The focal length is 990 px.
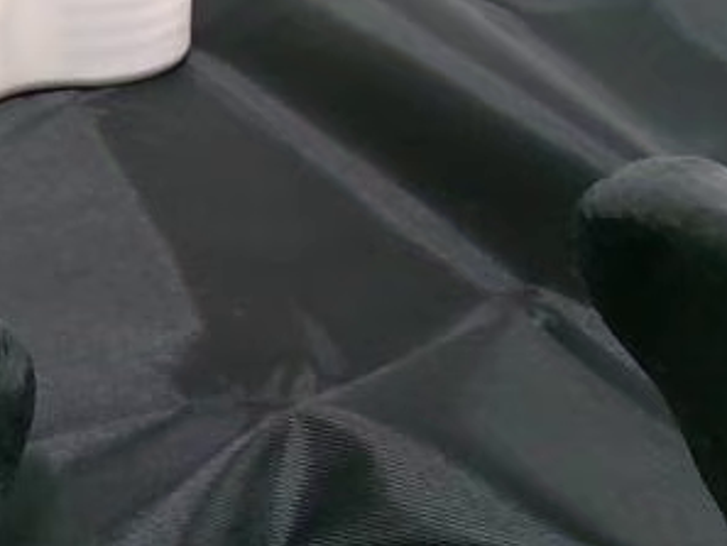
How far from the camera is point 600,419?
12.9 cm

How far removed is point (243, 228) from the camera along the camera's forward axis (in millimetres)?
176

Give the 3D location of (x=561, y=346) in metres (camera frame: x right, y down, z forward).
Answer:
(0.027, 0.010, 0.145)

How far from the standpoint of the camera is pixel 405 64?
220mm

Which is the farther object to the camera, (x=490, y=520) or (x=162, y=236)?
(x=162, y=236)

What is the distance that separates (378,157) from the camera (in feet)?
0.658

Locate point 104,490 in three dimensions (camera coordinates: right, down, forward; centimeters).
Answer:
(-3.0, 2.6, 11.5)

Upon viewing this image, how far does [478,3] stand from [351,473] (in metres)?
0.179

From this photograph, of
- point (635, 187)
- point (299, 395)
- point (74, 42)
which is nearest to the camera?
point (635, 187)

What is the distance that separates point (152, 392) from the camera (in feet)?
0.438

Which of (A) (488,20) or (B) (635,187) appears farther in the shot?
(A) (488,20)

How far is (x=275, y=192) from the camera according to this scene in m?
0.189

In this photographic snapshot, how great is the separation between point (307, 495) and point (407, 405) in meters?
0.021

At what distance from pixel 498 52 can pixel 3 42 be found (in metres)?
0.110

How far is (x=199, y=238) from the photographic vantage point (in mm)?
173

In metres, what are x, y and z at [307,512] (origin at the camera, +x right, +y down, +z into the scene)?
(-0.006, 0.026, 0.111)

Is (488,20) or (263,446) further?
(488,20)

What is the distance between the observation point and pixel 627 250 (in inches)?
3.78

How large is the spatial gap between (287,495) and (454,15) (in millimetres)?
157

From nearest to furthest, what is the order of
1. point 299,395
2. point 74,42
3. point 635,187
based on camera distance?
point 635,187 → point 299,395 → point 74,42

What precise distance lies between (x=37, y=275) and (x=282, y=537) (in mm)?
73

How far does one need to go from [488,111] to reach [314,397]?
8.6 centimetres

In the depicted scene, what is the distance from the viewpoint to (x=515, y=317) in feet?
0.502
